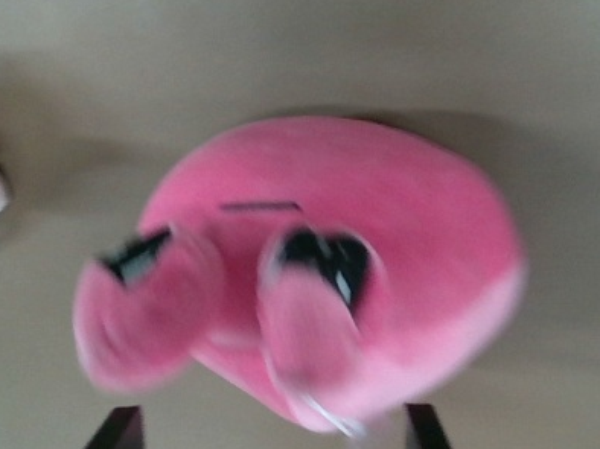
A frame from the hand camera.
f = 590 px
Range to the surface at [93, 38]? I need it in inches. 14.9 in
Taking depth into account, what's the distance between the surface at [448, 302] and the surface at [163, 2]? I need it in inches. 9.8 in
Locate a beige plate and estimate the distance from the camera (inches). No beige plate visible
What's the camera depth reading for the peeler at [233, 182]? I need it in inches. Not visible
